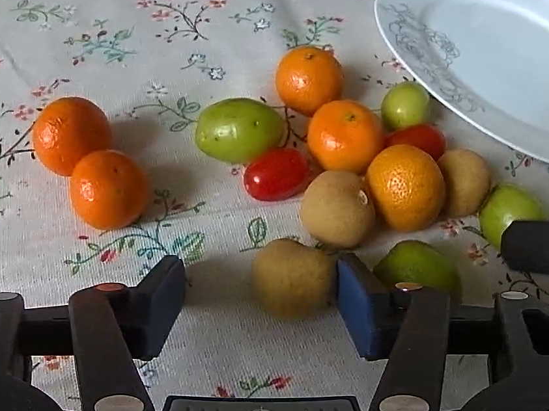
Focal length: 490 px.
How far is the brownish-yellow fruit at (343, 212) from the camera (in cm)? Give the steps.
Actual size ≈ 2.7 cm
Endpoints: (309, 186), (369, 231)
Size in the image = √((369 − 309)² + (231 − 186)²) = 75 px
Depth = focal length × actual size / size in the image = 490 × 2.7 / 75 = 17.6 cm
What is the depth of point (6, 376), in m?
0.062
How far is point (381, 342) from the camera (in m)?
0.099
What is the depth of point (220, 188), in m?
0.200
